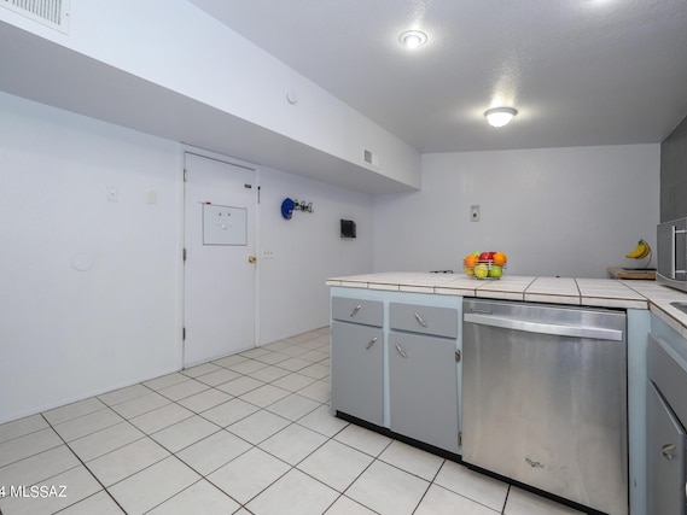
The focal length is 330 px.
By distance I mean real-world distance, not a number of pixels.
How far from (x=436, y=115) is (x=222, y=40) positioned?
2187 mm

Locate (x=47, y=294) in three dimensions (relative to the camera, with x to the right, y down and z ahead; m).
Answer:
(-2.02, 0.26, 2.25)

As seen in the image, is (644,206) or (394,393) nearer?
(394,393)

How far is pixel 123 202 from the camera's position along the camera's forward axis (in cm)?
261

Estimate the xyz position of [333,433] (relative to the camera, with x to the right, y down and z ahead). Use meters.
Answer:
(-0.06, 1.05, 1.94)

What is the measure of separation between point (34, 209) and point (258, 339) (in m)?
2.25

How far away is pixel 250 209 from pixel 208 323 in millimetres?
1279

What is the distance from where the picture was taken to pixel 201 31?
2.03m

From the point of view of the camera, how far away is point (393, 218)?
17.8 ft

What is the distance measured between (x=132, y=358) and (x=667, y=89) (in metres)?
4.94

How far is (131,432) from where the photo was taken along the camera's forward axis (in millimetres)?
1970

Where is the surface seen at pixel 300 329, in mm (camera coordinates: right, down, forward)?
(-563, 943, 4250)

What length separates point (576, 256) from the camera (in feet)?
13.7

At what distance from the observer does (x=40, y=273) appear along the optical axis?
7.29 ft

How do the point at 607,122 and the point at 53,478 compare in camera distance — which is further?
the point at 607,122

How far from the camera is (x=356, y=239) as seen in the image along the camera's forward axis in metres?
5.22

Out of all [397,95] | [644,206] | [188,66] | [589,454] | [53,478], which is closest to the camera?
[589,454]

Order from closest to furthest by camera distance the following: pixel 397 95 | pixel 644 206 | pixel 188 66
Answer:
pixel 188 66
pixel 397 95
pixel 644 206

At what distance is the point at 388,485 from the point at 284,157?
9.23 feet

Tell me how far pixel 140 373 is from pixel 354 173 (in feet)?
9.51

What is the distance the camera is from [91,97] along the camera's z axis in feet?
6.75

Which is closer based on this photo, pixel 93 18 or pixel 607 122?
pixel 93 18

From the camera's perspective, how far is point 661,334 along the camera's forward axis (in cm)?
110
